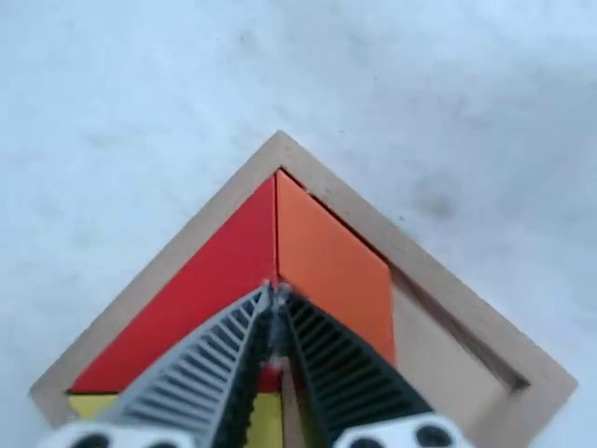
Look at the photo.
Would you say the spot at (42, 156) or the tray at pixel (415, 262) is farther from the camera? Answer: The spot at (42, 156).
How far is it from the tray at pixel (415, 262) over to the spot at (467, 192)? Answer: 3 centimetres.
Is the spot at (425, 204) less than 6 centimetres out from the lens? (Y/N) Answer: N.
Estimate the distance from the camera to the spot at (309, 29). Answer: 15 centimetres.
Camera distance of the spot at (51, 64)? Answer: 15 centimetres.
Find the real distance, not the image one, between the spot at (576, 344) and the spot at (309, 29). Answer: 13 centimetres.
